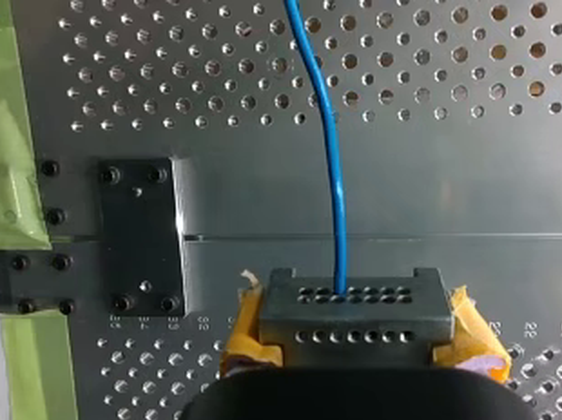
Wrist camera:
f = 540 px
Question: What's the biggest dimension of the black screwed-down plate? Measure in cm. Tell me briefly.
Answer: Approximately 9.8 centimeters.

